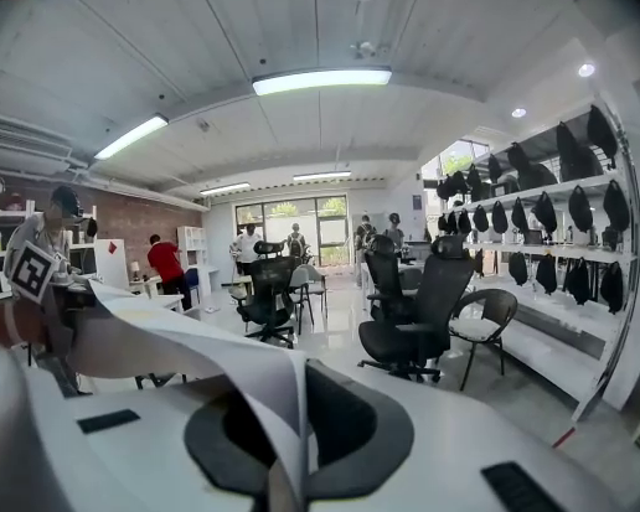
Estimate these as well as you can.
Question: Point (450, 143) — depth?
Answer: Looks like 2.40 metres.

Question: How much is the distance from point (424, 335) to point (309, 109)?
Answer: Roughly 2.70 metres.

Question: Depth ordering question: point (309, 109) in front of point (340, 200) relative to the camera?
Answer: Yes.

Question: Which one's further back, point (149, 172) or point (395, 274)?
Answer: Point (149, 172), by depth.

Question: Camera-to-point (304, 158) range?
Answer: About 3.34 metres from the camera.

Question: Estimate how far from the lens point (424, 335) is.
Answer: Somewhere near 0.90 metres.

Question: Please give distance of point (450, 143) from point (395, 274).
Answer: Around 2.63 metres, point to point.

